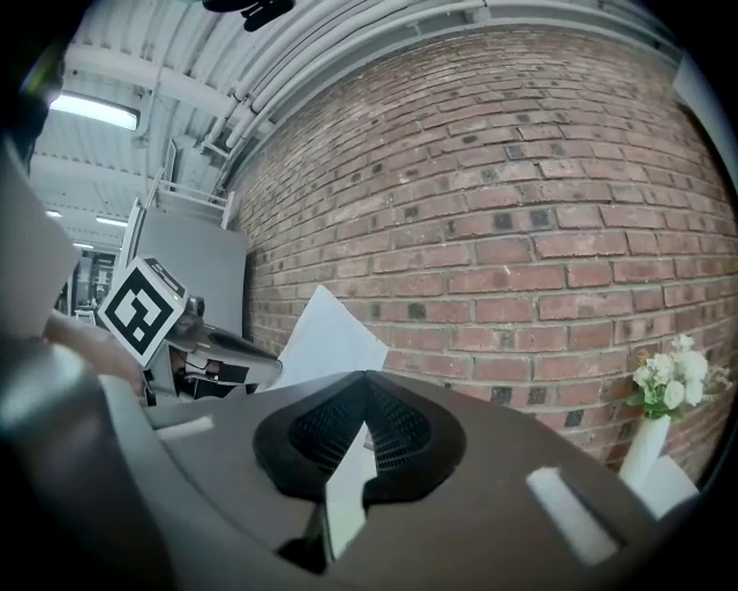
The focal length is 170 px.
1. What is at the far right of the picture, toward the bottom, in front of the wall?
It is a white vase holding white flowers.
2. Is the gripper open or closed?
I can't tell for sure
3. Estimate the distance that separates point (x=334, y=244) and point (x=411, y=390). (Unit: centimetres)
around 49.4 cm
4. what's the real distance point (x=264, y=179) to the paper seen at (x=331, y=338)
(Unit: centimetres)
around 119.7 cm
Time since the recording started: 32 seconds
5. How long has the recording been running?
The recording has been running for 32 seconds.
6. How far is point (x=405, y=290) beyond point (x=332, y=431) as seen from the camera? (Unit: centimetres)
around 32.1 cm
7. Estimate the camera's range to the paper seen at (x=331, y=338). (Unit: centimetres)
around 21.5 cm
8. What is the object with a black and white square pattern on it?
A fiducial marker tag
